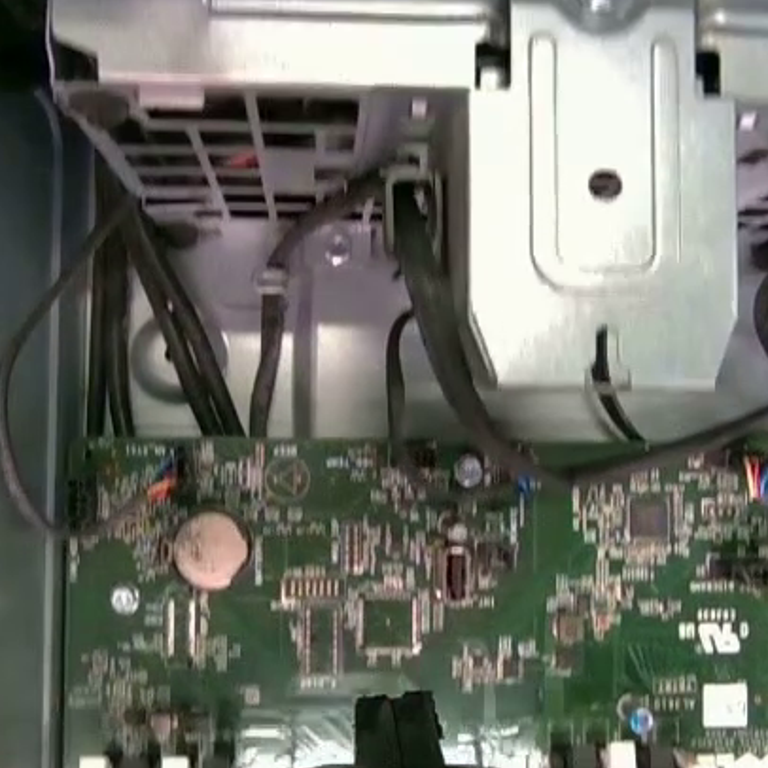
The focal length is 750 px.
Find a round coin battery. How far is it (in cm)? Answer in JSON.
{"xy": [214, 549], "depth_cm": 20.1}
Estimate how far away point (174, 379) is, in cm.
22.2
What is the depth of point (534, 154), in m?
0.130
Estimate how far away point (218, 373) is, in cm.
21.9
